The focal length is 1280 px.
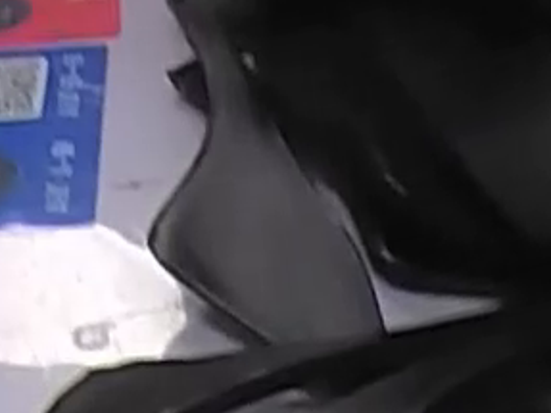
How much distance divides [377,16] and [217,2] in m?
0.104

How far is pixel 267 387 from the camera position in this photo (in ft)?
1.306

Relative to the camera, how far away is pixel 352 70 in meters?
0.569

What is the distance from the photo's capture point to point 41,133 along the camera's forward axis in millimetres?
576

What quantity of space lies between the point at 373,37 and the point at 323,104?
2.01 inches

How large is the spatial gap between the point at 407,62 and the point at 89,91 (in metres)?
0.151

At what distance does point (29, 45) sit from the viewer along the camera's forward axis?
2.128ft

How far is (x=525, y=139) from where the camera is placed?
0.473 metres

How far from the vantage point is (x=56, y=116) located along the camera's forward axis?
591 mm

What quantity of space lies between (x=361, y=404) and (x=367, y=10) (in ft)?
0.687

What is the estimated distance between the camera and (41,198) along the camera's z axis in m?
0.536

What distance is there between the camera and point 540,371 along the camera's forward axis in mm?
401

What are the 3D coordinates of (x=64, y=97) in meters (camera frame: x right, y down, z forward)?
(-0.100, -0.052, 0.604)

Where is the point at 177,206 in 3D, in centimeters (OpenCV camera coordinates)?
(-3.5, 0.0, 46.4)

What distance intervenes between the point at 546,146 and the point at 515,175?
0.62 inches

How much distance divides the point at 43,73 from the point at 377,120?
6.44 inches

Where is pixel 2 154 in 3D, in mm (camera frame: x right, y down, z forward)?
(-121, -23, 563)

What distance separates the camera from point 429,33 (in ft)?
1.780
